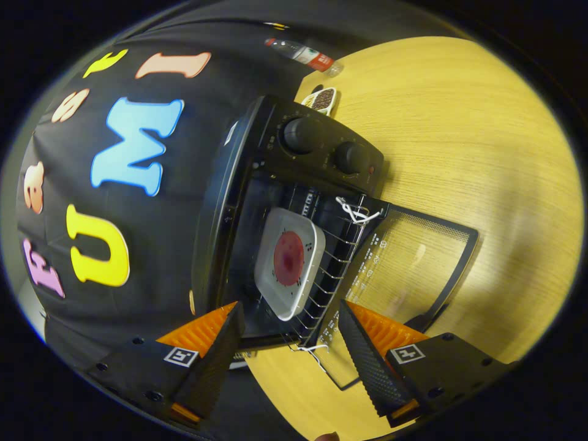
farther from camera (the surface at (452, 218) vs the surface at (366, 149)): surface at (366, 149)
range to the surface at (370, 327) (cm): 10
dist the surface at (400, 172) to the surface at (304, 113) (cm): 15
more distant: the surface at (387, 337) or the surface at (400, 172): surface at (400, 172)
